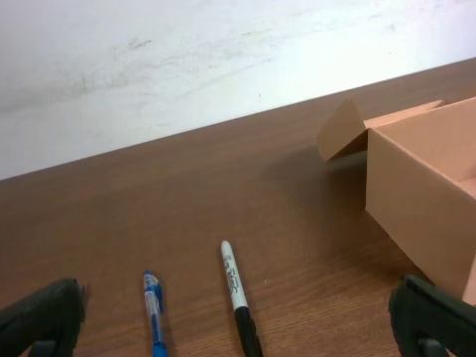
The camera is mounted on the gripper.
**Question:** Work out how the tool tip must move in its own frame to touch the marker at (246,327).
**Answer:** right: 0.6 cm, then down: 14.8 cm, then forward: 10.8 cm

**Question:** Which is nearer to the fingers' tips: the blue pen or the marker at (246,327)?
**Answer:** marker

